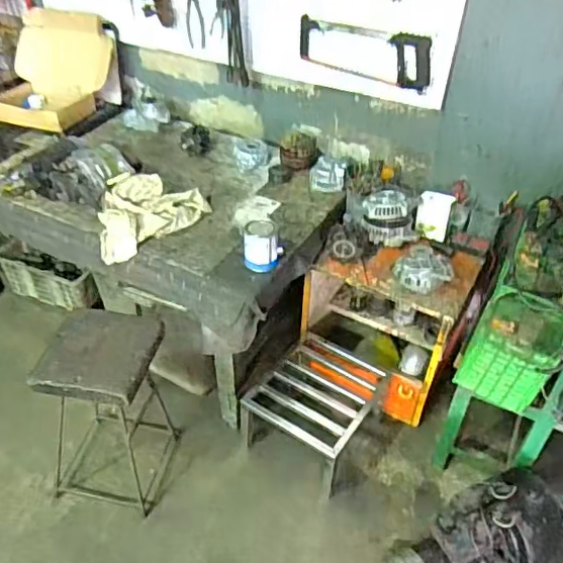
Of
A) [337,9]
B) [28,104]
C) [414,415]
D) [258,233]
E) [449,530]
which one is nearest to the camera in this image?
[449,530]

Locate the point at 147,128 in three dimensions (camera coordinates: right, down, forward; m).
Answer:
(-0.489, -0.555, 2.041)

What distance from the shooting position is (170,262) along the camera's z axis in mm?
1439

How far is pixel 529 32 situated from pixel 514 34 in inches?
1.31

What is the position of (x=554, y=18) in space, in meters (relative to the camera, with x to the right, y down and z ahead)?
(0.670, -0.645, 1.388)

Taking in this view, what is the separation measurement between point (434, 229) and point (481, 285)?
249 millimetres

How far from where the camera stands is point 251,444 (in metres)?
1.651

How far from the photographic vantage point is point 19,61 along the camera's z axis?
2.022m

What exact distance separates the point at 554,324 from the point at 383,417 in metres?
0.632

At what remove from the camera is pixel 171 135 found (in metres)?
1.974

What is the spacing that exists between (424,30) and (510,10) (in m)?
0.213

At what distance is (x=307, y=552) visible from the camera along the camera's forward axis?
4.748 feet

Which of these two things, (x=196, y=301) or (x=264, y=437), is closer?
(x=196, y=301)

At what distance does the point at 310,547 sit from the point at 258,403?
39.2 centimetres

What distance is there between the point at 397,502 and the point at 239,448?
47.4 cm

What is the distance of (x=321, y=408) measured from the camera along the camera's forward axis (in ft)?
5.110

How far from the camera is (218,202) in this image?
165.5cm

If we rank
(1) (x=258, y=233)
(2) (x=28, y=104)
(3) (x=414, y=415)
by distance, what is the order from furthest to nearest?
(2) (x=28, y=104) > (3) (x=414, y=415) > (1) (x=258, y=233)

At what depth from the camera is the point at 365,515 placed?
1.469 meters

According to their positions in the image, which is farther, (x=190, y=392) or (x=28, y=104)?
(x=28, y=104)

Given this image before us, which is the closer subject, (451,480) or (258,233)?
(258,233)

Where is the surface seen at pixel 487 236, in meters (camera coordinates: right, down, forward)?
(0.620, -0.137, 1.700)

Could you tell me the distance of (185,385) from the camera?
180.1 cm
